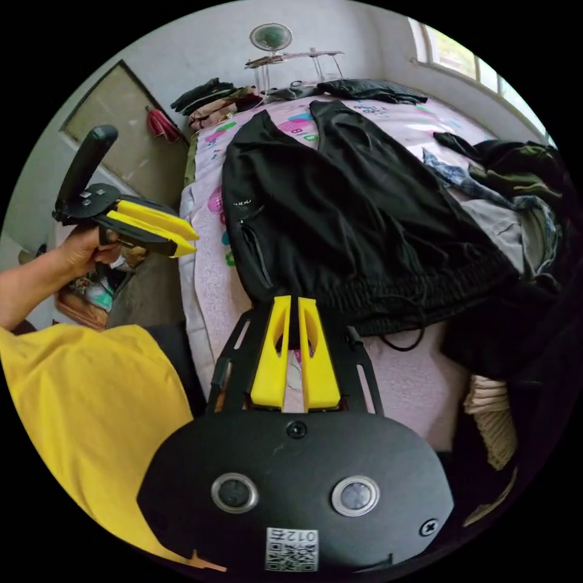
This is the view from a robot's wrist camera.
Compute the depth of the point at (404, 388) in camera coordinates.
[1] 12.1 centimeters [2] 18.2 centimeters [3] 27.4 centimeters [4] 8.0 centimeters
[2]
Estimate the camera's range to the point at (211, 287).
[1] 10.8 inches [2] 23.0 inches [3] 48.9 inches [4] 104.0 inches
[1]
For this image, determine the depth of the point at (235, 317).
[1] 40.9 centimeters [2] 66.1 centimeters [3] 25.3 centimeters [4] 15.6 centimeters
[3]
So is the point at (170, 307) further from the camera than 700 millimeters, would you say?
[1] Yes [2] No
[1]
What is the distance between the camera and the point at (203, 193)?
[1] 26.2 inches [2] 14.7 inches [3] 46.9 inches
[2]
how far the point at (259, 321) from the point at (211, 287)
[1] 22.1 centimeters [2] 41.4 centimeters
[1]
